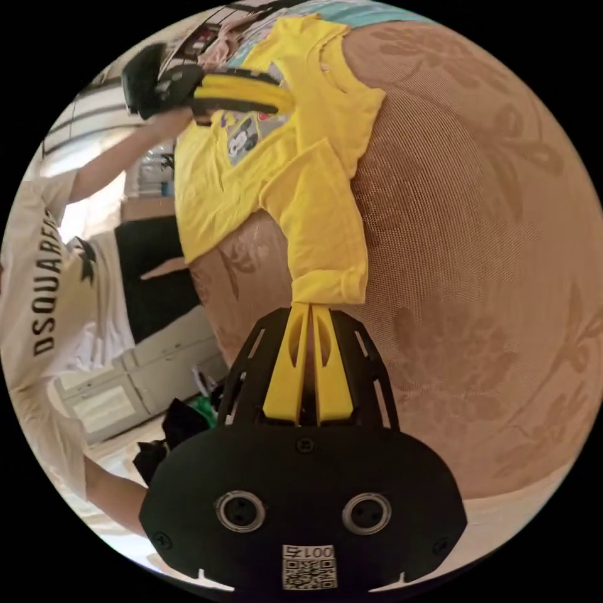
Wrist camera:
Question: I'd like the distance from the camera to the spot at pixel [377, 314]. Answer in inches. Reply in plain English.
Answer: The distance between the lens and the spot at pixel [377, 314] is 7.4 inches.

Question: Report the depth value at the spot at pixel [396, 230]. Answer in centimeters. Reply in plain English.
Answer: In camera coordinates, the spot at pixel [396, 230] has a depth of 14.7 centimeters.

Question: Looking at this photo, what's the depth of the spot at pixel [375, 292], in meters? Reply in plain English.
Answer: From where the picture was taken, the spot at pixel [375, 292] is about 0.182 meters away.

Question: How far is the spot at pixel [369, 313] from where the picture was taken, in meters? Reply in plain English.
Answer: The spot at pixel [369, 313] has a depth from the camera of 0.194 meters.

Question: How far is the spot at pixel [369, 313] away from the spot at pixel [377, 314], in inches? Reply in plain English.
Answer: The spot at pixel [377, 314] lies at a distance from the spot at pixel [369, 313] of about 0.4 inches.

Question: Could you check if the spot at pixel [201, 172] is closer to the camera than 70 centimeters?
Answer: yes

